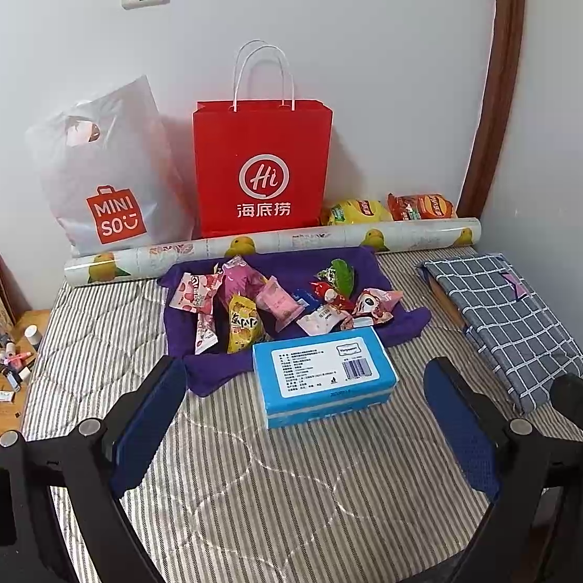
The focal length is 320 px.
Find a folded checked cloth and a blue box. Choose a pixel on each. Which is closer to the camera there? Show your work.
Folded checked cloth: at (505, 322), depth ≈ 47.4 cm
Blue box: at (324, 382), depth ≈ 33.8 cm
Comparison: 33.8 < 47.4
Closer to the camera: blue box
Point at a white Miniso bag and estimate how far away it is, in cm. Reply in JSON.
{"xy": [111, 180], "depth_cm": 42.0}
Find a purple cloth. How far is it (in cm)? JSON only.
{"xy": [363, 274], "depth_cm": 56.3}
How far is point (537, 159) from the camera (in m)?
0.58
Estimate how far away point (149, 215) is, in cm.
48.0
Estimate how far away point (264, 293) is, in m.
0.47
